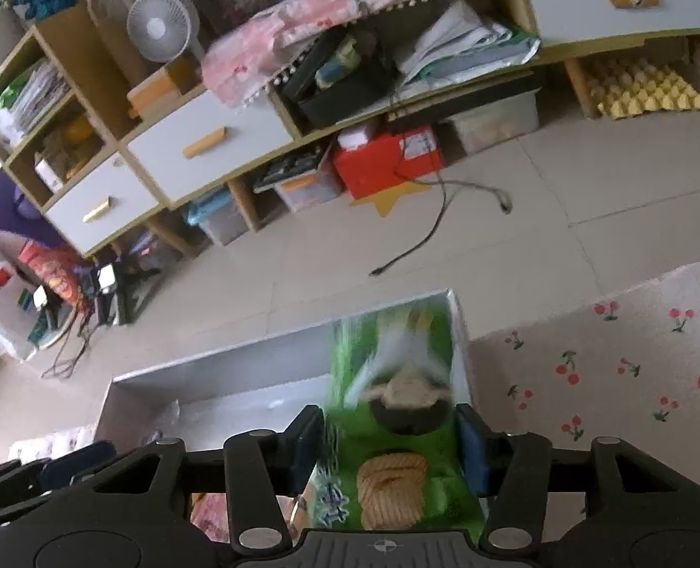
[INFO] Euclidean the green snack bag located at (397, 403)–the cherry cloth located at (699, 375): 15.5cm
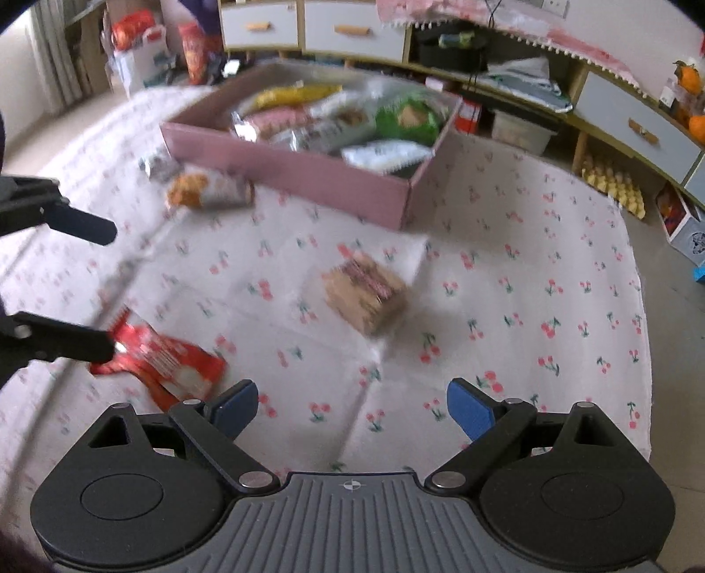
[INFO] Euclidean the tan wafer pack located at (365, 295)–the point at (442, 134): 16.0cm
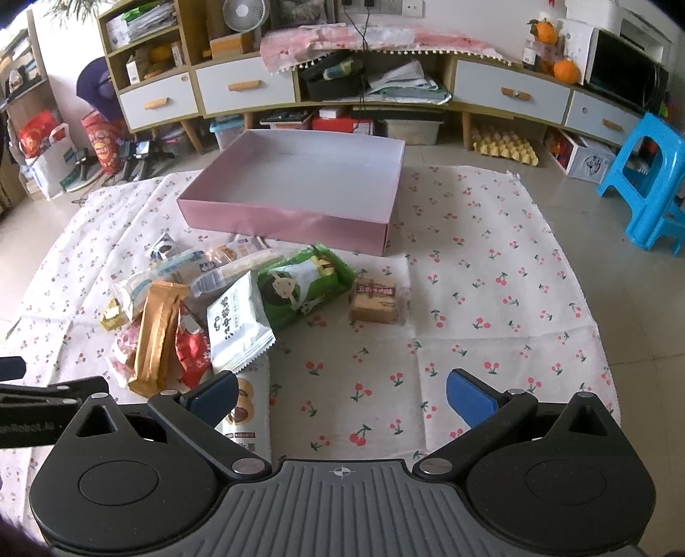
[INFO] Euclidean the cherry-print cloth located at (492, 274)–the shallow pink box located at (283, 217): 22.1cm
